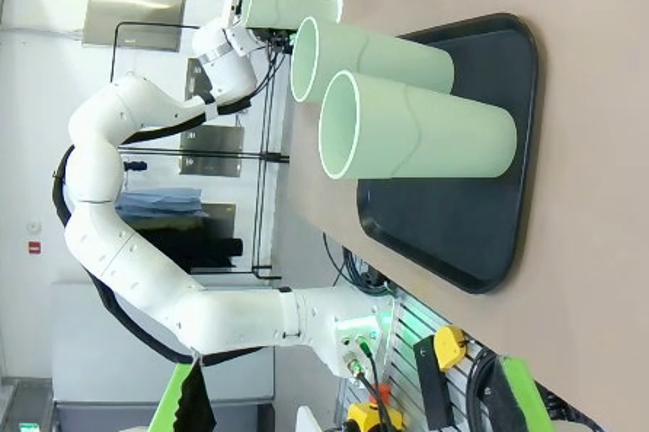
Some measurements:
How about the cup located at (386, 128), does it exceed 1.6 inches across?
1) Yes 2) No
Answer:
1) Yes
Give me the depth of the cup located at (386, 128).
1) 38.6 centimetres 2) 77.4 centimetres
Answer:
1) 38.6 centimetres
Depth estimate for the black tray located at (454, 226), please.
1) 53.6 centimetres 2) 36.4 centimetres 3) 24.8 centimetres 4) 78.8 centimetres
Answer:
1) 53.6 centimetres
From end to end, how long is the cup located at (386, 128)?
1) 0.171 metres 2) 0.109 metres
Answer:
1) 0.171 metres
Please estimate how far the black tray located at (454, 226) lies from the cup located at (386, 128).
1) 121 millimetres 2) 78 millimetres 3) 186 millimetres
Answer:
3) 186 millimetres
